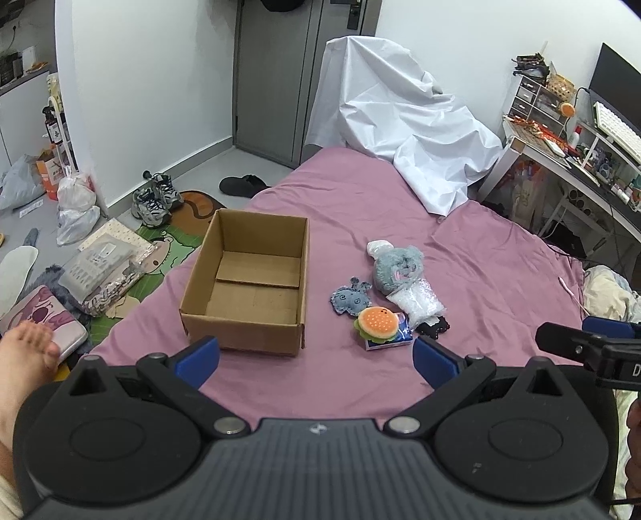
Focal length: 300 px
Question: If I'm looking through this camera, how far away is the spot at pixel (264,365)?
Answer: 39.2 centimeters

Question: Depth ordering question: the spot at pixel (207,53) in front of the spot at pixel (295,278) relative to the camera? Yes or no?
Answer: no

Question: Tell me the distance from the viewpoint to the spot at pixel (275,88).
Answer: 134.8 centimeters

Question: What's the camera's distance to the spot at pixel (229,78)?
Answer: 138.1 centimeters

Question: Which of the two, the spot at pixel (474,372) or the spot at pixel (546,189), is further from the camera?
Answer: the spot at pixel (546,189)

